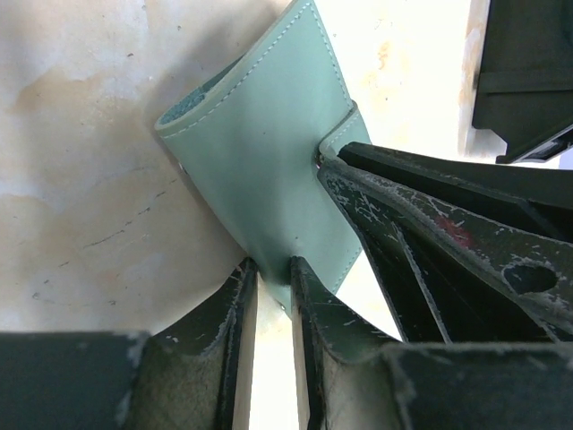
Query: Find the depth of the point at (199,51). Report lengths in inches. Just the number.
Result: 4.7
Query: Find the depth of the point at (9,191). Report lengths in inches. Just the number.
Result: 3.5
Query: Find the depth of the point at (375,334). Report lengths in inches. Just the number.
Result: 3.0
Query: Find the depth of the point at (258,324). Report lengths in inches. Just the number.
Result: 6.5
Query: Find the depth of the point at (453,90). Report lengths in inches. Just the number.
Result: 10.4
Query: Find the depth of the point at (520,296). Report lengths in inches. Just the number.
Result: 3.0
